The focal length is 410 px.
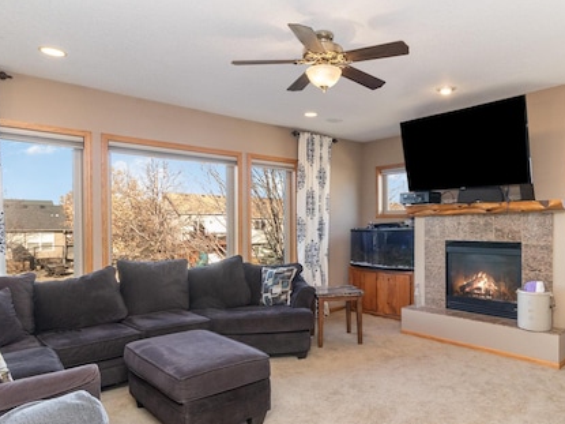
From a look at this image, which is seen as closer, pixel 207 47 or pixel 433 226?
pixel 207 47

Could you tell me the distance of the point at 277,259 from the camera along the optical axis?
225 inches

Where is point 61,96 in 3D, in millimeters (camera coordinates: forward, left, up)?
(4062, 1963, 1035)

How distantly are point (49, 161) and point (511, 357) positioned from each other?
4745mm

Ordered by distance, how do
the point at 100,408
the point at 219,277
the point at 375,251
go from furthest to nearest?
1. the point at 375,251
2. the point at 219,277
3. the point at 100,408

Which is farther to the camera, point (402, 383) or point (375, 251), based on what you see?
point (375, 251)

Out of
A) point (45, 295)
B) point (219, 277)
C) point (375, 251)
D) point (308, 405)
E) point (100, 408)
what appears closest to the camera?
point (100, 408)

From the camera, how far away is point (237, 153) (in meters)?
5.12

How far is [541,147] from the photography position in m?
3.75

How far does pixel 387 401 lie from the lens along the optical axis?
2.87 meters

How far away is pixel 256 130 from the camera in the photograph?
530cm

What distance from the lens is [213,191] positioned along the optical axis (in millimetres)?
5086

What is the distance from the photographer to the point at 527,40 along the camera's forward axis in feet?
8.97

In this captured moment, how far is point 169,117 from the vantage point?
4658mm

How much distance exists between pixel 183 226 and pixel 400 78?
112 inches

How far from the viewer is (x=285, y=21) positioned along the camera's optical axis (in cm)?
265

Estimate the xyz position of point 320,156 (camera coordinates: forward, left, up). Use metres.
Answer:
(5.77, -0.55, 0.77)

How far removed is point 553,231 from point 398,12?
8.67ft

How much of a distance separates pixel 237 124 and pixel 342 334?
2.81m

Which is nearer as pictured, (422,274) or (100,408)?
(100,408)

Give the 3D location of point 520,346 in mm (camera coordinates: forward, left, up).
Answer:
(3621, -2268, -1283)

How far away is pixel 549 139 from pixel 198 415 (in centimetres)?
378

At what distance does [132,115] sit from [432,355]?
12.6 feet
